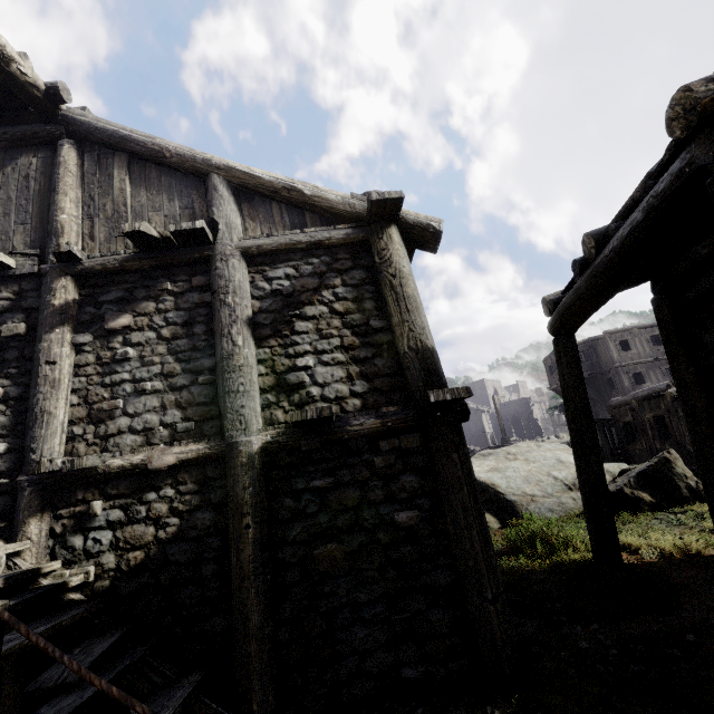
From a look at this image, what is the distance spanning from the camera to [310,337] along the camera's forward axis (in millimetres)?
4914

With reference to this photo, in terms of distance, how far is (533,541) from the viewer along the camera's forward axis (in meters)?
7.71

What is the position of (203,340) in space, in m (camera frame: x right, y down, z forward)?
(-2.10, -0.22, 4.90)

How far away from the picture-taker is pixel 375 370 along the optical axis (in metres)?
4.80

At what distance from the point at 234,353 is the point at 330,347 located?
49.5 inches

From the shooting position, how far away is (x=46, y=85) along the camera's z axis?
5.52 m

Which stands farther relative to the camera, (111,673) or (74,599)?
(74,599)

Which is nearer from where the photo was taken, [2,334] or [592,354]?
[2,334]

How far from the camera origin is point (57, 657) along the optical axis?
2.04 m

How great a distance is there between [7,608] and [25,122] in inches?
293

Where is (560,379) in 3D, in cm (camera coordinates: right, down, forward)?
(403, 45, 707)

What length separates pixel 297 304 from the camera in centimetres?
509

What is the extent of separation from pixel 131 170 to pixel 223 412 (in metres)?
4.47

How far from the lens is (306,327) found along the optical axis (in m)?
4.96

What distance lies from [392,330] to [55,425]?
4.42 meters

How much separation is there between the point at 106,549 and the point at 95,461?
0.99 metres

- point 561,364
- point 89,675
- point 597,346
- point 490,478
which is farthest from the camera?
point 597,346

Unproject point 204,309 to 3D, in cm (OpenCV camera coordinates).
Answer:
(-216, -67, 507)

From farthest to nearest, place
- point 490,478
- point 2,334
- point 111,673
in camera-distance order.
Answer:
point 490,478 → point 2,334 → point 111,673

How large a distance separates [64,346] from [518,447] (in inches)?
559

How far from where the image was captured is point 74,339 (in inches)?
190

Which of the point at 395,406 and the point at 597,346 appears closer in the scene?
the point at 395,406

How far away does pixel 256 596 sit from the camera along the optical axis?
378 cm
